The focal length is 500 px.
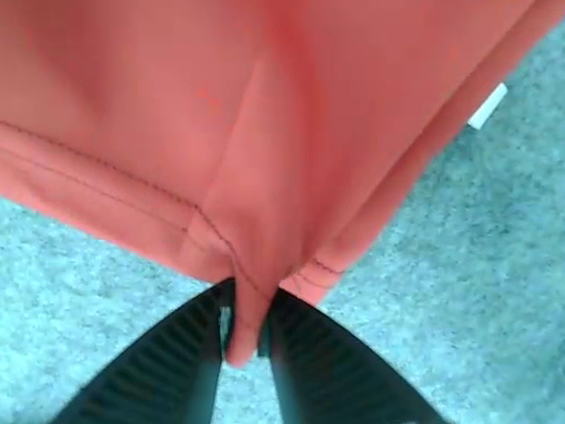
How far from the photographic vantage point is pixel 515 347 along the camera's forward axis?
20.2cm

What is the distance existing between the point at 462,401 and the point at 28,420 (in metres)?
0.171

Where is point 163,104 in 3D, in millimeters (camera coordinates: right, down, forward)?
(-32, -29, 134)

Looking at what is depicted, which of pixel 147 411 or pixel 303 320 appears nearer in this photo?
pixel 147 411

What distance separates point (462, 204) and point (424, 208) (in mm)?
13

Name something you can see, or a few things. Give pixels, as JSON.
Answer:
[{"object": "red shirt", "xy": [291, 93]}]

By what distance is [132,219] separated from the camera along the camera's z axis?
0.141 meters

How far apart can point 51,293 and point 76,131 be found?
0.194 ft

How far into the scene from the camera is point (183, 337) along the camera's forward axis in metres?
0.106

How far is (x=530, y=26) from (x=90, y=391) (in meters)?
0.138

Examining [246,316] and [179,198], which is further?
[179,198]

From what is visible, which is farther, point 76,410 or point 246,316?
point 246,316

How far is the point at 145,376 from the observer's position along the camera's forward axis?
0.308 feet

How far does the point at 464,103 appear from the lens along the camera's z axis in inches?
5.58

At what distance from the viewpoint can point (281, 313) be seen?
0.395 ft

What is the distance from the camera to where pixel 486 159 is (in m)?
0.161

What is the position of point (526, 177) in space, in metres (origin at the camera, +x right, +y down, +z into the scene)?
(0.080, -0.011, 0.166)

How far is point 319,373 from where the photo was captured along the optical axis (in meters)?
0.098
